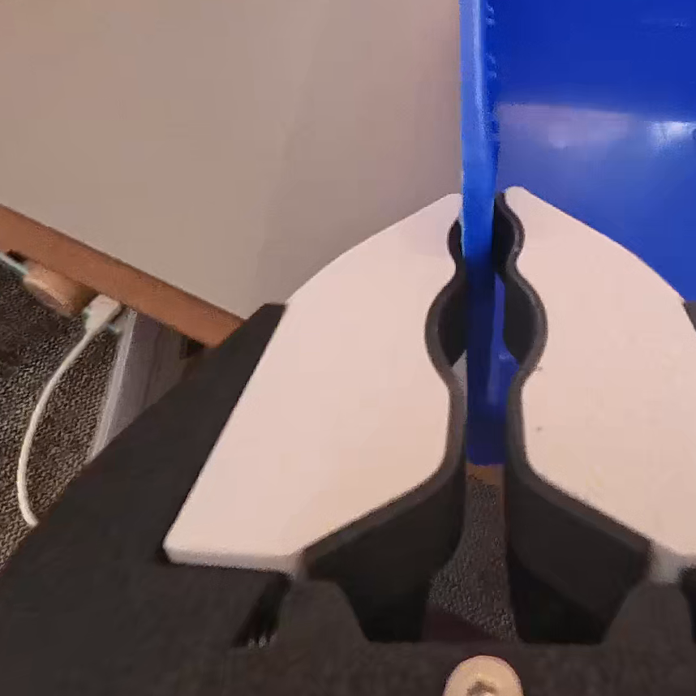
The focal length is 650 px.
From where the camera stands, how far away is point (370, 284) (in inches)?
3.93

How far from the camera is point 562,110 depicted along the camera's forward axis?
0.809 ft

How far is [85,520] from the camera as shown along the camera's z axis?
0.077m

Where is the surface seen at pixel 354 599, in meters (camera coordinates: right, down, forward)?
(0.002, 0.025, 0.075)

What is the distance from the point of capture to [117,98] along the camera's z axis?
266mm

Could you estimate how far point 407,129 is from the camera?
0.250 meters

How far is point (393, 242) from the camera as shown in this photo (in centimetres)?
10.7

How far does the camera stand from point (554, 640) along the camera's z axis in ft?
0.629

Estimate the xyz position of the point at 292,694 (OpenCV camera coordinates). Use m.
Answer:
(-0.003, 0.025, 0.056)

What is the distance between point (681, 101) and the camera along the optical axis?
9.67 inches

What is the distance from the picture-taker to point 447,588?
0.803m
